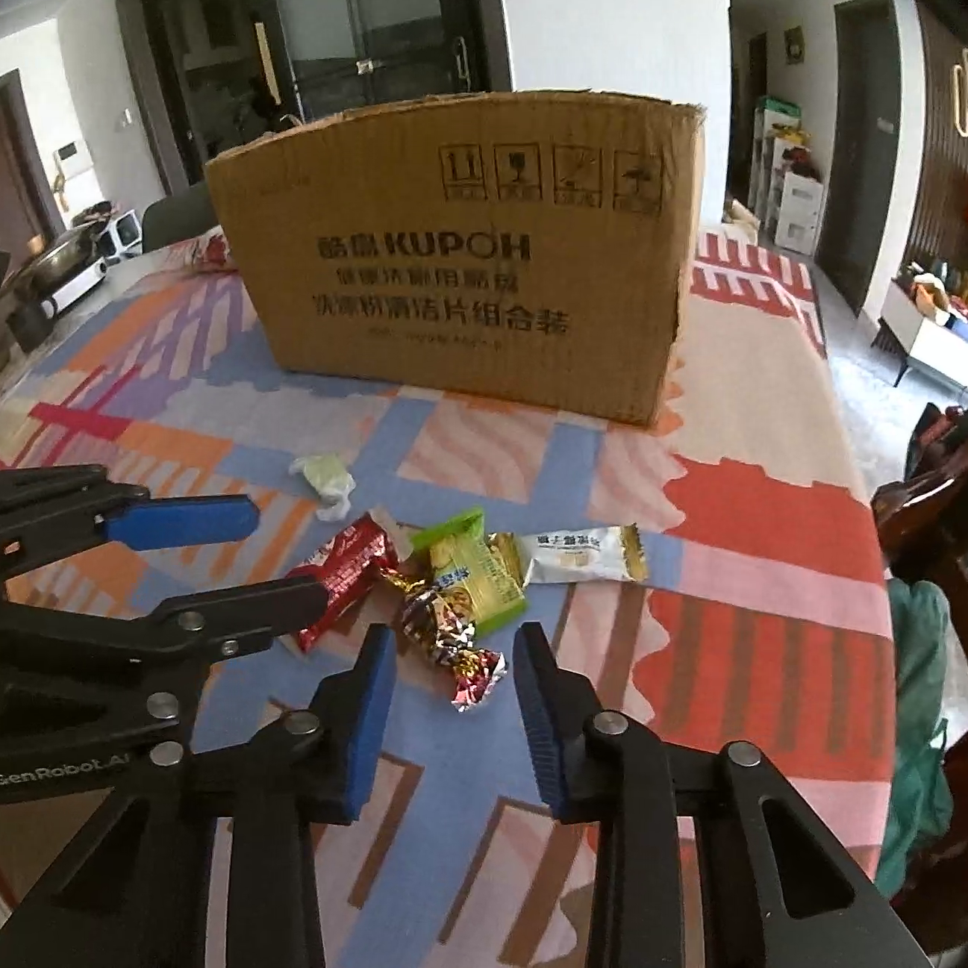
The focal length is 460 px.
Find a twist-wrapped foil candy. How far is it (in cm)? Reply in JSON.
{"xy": [445, 632], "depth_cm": 13.8}
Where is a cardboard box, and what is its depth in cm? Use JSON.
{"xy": [503, 245], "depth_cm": 15.7}
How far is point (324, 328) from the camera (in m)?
0.23
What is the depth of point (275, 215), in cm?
17.5
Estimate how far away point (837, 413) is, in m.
0.20
